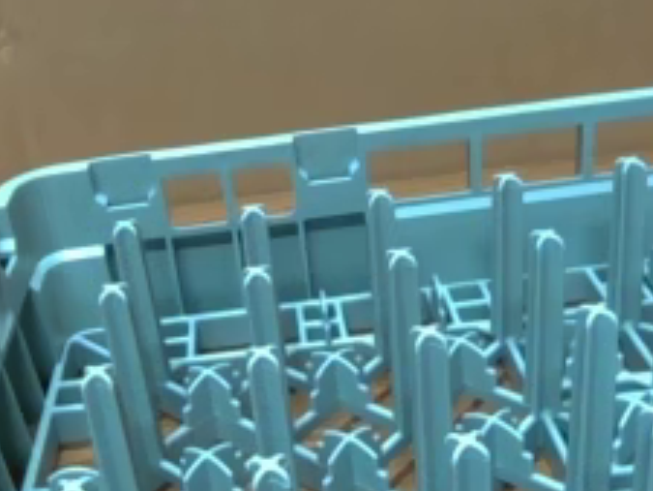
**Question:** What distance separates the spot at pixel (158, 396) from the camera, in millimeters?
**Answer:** It's about 408 millimeters away.

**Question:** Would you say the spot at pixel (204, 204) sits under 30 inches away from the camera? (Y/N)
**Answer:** Y

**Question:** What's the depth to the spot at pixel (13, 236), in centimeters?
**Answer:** The depth is 40.1 centimeters.

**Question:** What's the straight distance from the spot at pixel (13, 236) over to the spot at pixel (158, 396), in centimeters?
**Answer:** 9.4 centimeters

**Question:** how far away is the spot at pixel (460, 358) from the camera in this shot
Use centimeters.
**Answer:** About 40.5 centimeters.

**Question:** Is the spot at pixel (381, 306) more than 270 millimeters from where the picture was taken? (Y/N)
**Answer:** Y

